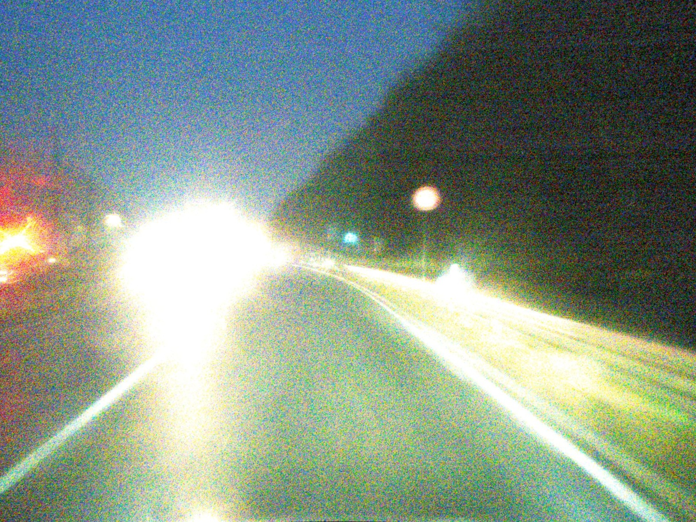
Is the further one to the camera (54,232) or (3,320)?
(54,232)

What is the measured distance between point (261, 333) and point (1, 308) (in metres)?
7.88

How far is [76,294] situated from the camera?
25220mm

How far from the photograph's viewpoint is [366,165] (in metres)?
19.1

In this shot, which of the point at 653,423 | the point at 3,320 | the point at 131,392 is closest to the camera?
the point at 653,423

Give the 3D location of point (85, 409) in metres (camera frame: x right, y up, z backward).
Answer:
(-2.55, -1.37, -6.79)

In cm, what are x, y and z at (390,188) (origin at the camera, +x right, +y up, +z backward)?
(118, 190, -1921)

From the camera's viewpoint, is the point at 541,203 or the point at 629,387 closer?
the point at 629,387

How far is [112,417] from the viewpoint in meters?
6.52

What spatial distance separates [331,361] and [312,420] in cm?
351

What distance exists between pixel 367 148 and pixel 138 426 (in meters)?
13.8

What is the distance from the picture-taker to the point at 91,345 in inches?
462

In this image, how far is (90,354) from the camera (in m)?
10.5

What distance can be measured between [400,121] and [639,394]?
45.1ft

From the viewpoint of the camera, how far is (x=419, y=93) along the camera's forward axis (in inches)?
743

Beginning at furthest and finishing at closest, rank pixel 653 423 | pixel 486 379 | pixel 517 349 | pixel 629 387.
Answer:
pixel 517 349
pixel 486 379
pixel 629 387
pixel 653 423

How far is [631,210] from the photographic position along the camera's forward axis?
16.9 m

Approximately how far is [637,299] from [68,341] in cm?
988

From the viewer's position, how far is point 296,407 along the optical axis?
719 centimetres

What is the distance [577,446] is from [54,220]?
4842 centimetres

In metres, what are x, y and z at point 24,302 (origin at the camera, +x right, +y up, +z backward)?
(-9.90, -1.20, -21.34)

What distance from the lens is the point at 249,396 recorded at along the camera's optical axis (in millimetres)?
7447

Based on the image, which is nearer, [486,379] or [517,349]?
[486,379]
